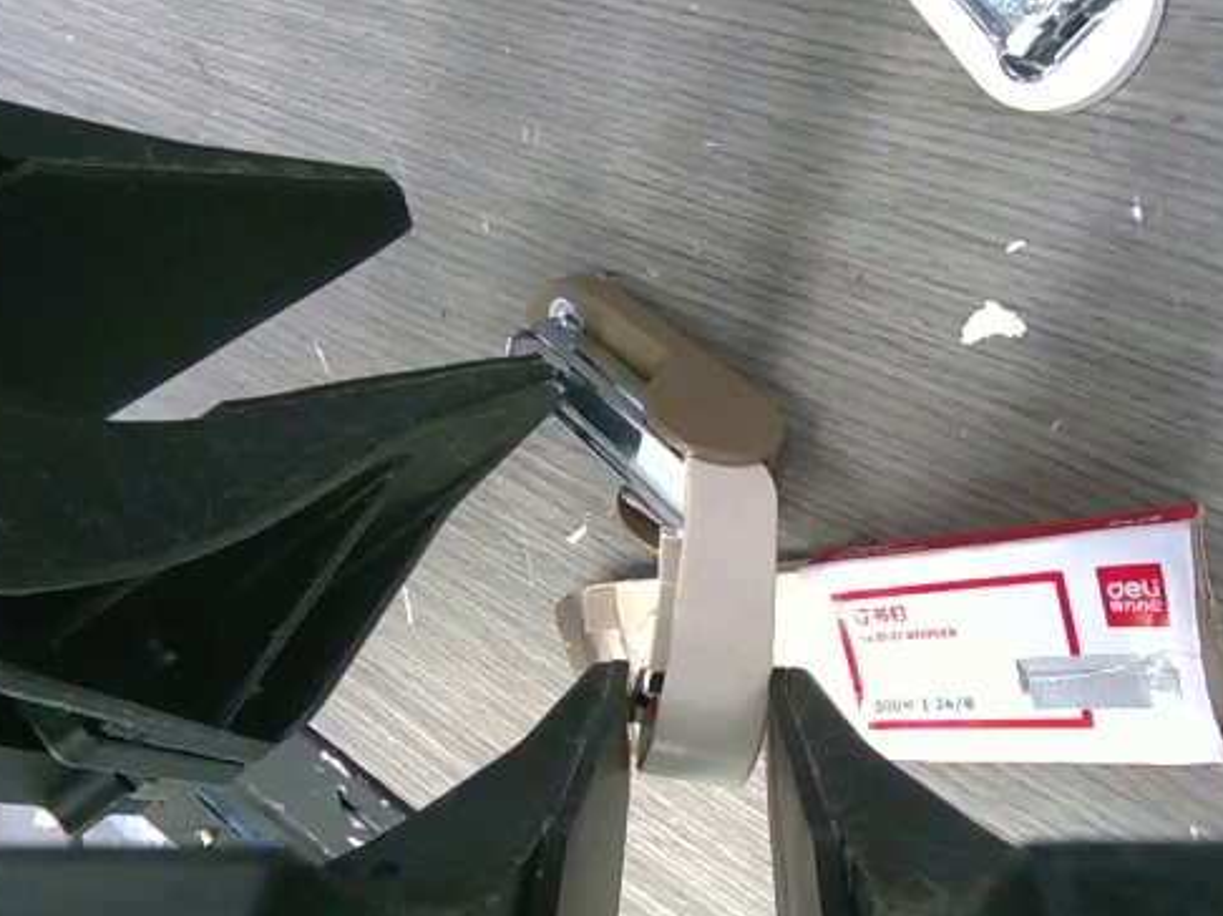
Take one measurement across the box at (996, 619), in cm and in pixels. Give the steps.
Physical size ~ 4.0 cm
Edge pixels: (986, 533), (1015, 761)
Apparent size = sqrt((1015 - 986)**2 + (761 - 533)**2) = 230 px
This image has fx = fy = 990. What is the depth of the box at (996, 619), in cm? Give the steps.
Distance from the camera = focal length * physical size / apparent size = 990 * 4.0 / 230 = 17.2 cm
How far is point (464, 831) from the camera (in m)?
0.084
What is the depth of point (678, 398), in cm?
17.8
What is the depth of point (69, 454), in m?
0.100
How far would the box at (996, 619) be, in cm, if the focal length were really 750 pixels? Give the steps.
Distance from the camera = focal length * physical size / apparent size = 750 * 4.0 / 230 = 13.0 cm
